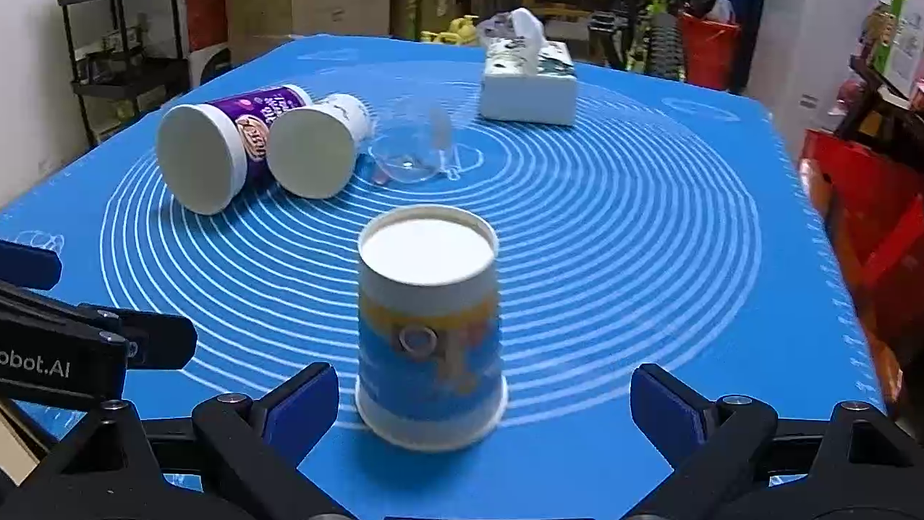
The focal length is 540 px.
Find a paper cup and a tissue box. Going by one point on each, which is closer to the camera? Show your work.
Paper cup: pixel (431, 387), depth: about 19.7 cm
Tissue box: pixel (544, 95), depth: about 48.3 cm
Compare the depths: 19.7 < 48.3
Closer: paper cup
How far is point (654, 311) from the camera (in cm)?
29.5
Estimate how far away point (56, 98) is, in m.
1.043
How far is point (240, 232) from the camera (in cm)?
33.2
